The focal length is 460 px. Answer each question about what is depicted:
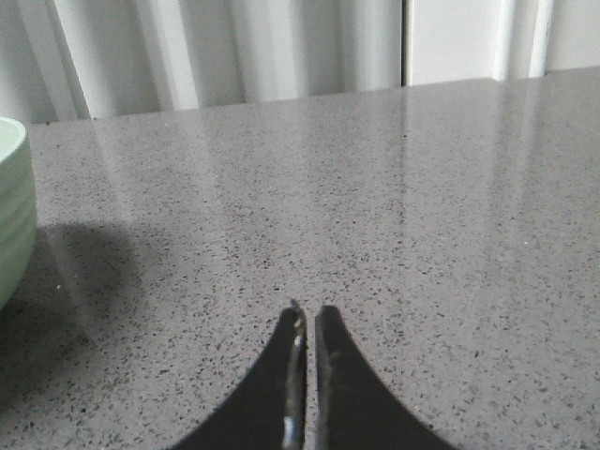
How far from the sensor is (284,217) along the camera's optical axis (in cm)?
34.1

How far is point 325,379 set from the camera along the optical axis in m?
0.082

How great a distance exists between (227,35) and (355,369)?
0.619 meters

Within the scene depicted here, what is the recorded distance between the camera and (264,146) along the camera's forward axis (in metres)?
0.481

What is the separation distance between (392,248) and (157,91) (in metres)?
0.494

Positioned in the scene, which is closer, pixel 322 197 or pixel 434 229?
pixel 434 229

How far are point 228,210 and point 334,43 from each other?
372 mm

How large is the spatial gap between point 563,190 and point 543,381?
0.626 ft

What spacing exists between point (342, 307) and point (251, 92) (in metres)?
0.489

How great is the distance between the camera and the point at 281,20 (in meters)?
0.607

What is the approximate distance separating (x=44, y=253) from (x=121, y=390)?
0.160m

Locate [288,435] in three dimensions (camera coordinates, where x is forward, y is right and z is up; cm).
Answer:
(6.5, -0.2, -3.1)

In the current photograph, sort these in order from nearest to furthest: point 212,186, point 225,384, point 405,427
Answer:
point 405,427, point 225,384, point 212,186

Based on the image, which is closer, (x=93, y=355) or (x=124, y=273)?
(x=93, y=355)

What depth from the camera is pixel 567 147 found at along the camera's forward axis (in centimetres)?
40.6

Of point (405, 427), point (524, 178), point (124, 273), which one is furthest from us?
point (524, 178)

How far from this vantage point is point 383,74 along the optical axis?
642 mm

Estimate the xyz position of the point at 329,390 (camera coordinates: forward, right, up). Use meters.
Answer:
(0.078, 0.004, -0.030)

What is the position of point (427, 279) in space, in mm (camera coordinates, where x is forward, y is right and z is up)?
(259, 70, -36)

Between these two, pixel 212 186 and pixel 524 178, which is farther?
pixel 212 186

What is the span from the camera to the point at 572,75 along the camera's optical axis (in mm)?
615

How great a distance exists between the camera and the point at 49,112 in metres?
0.665

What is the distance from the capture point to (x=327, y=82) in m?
0.654
